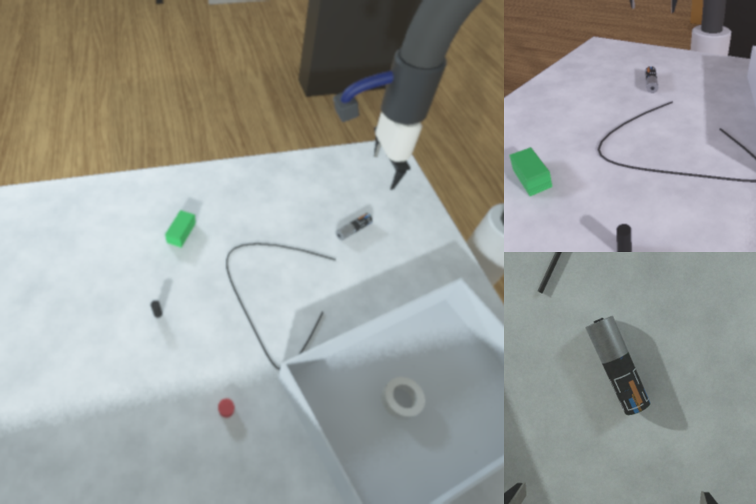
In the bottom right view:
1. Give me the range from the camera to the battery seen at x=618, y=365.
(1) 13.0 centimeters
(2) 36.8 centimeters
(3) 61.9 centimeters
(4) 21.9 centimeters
(4) 21.9 centimeters
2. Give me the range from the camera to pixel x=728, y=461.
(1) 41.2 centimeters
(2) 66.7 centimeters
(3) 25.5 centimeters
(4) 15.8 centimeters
(3) 25.5 centimeters
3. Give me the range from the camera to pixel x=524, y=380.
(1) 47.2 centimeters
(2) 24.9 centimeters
(2) 24.9 centimeters
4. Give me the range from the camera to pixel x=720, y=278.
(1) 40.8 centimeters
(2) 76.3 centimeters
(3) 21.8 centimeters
(3) 21.8 centimeters
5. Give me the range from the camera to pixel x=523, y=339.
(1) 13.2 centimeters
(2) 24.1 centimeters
(2) 24.1 centimeters
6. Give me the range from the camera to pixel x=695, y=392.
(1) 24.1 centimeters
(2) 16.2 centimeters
(1) 24.1 centimeters
